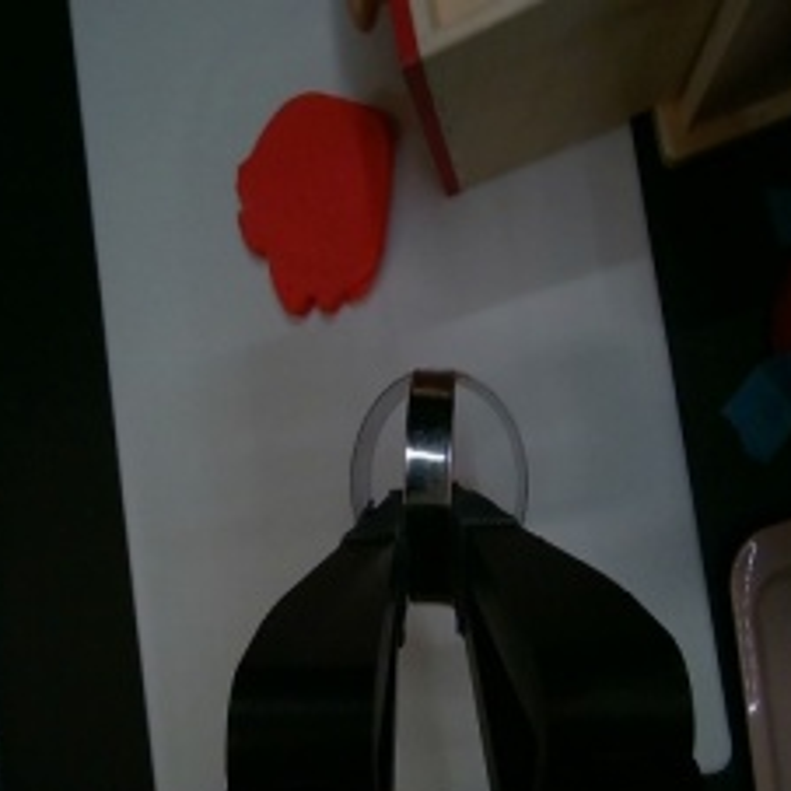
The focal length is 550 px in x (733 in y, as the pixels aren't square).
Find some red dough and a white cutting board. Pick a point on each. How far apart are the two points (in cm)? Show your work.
Red dough: at (316, 194), depth ≈ 23.6 cm
White cutting board: at (159, 526), depth ≈ 25.2 cm
Offset across the image ≈ 13.3 cm
Depth offset = 25.2 - 23.6 = 1.6 cm
Straight-line distance = sqrt(offset across the image^2 + depth offset^2) = sqrt(13.3^2 + 1.6^2) = 13.4 cm
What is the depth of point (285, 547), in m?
0.24
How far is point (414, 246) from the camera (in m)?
0.23
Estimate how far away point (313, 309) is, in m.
0.24
